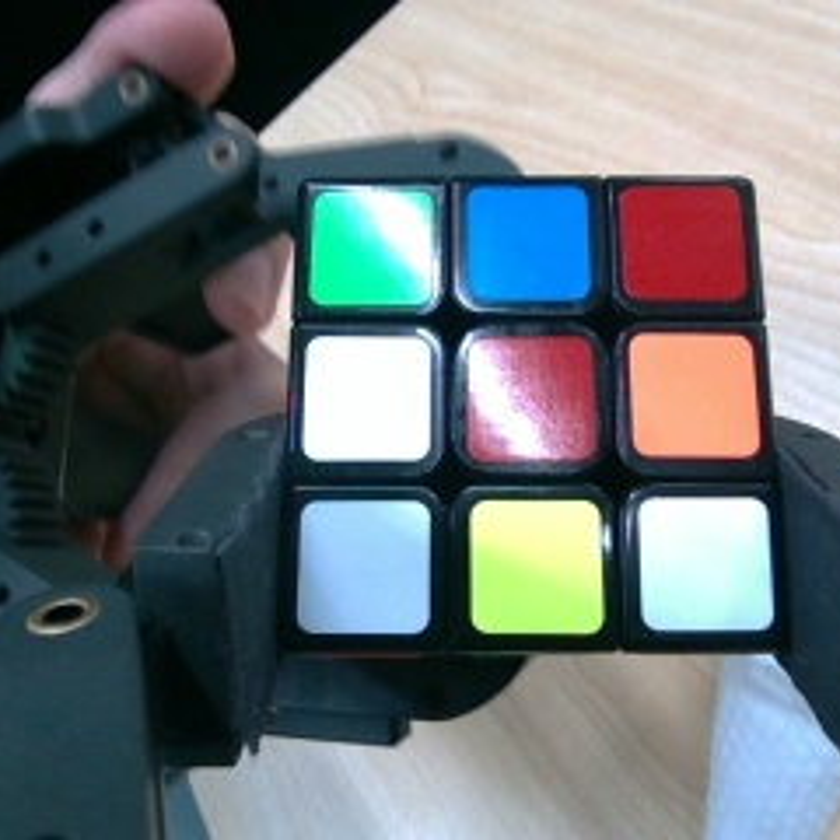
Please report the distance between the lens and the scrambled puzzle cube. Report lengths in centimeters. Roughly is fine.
9 centimetres or so.
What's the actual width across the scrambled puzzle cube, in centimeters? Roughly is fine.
I'd estimate 5 centimetres.
